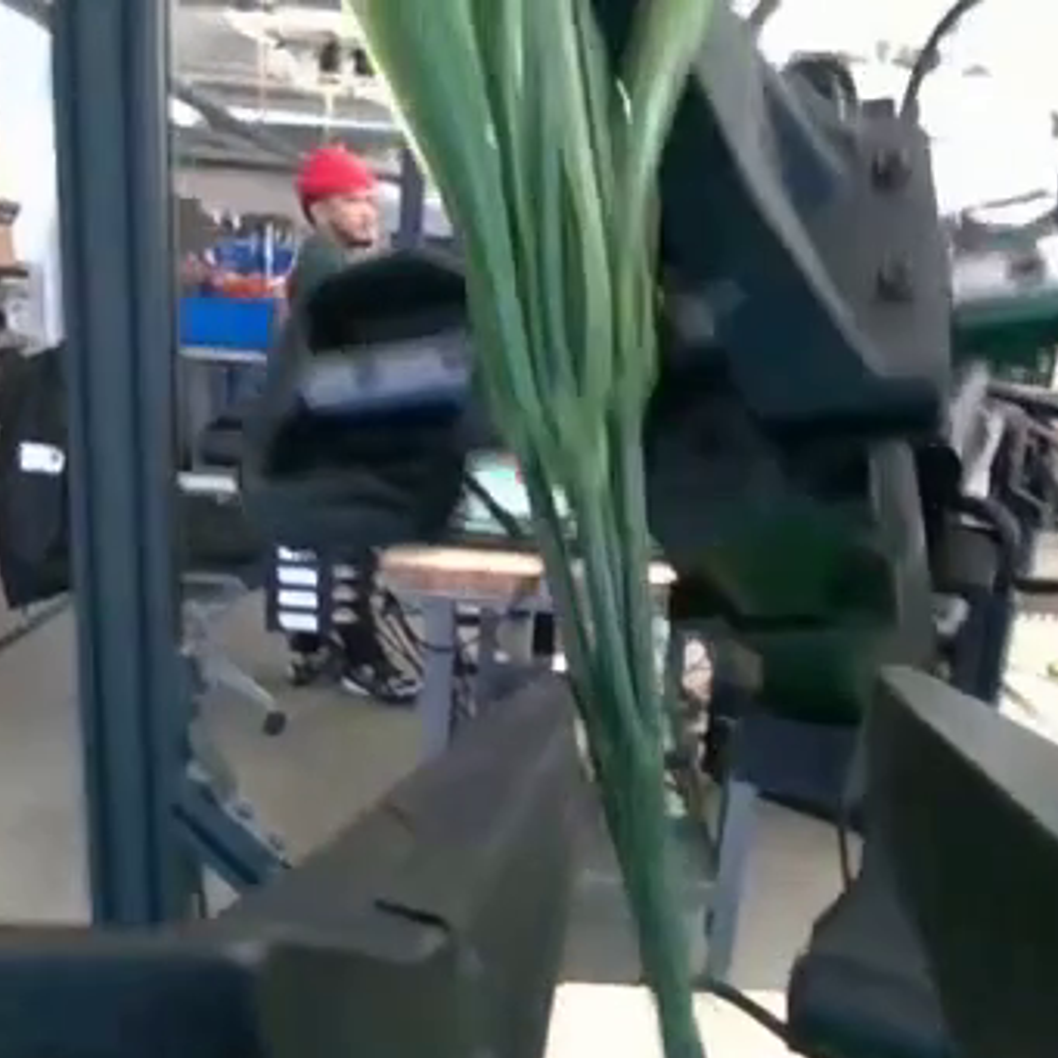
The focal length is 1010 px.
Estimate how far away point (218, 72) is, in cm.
355.9
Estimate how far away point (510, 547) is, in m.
1.862
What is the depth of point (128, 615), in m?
0.419
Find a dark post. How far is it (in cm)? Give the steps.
Position in the image: (113, 156)
Opposite edges: (68, 463), (173, 459)
Apparent size = sqrt((173 - 68)^2 + (463 - 459)^2) = 105 px
Real size ≈ 4.1 cm
Distance from the camera = focal length * real size / apparent size = 1010 * 4.1 / 105 = 39.4 cm
